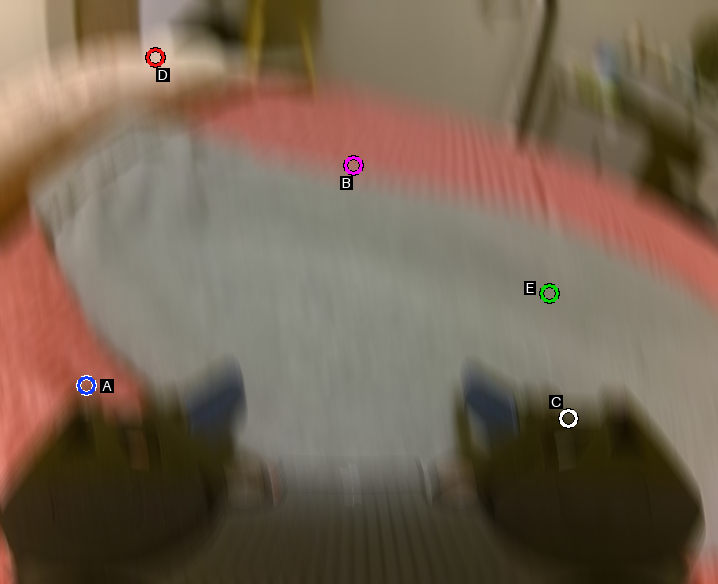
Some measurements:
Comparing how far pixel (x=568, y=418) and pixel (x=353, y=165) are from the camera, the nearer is pixel (x=568, y=418).
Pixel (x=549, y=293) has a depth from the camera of twenty-two centimetres.
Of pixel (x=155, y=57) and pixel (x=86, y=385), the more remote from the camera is pixel (x=155, y=57).
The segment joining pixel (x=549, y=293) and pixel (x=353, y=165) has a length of twenty-one centimetres.
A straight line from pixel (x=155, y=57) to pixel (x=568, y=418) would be fifty-two centimetres long.
